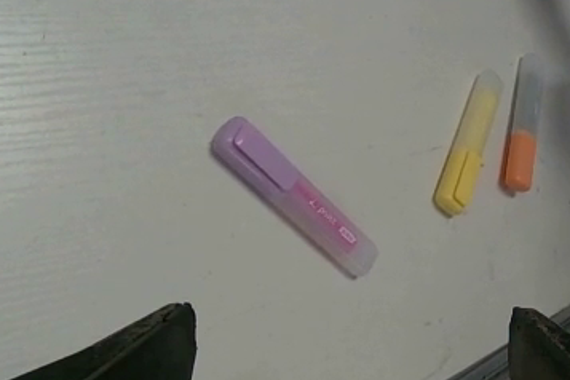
Were the purple highlighter located at column 243, row 147 swapped with the yellow highlighter located at column 455, row 187, would the purple highlighter located at column 243, row 147 move toward the right side of the frame? Answer: yes
Someone faces the lens and wants the purple highlighter located at column 243, row 147. Starting from the orange highlighter located at column 519, row 157, which way should they reach, their left or right? Answer: right
For the purple highlighter located at column 243, row 147 and the orange highlighter located at column 519, row 157 to be equally far from the camera by moving only the purple highlighter located at column 243, row 147, should the purple highlighter located at column 243, row 147 go toward the camera or away from the camera? Answer: away from the camera
If a depth map placed the purple highlighter located at column 243, row 147 at the distance where the orange highlighter located at column 519, row 157 really is, would the mapped distance for the purple highlighter located at column 243, row 147 be too high or too low? Answer: too high
Compared with the spot now at the image centre, does the orange highlighter located at column 519, row 157 slip out of the picture earlier or later when the camera turns right? Answer: later
In an image editor, if I drag the gripper horizontally until it overlaps the yellow highlighter located at column 455, row 187, which direction, right or left, do I drag? Answer: right
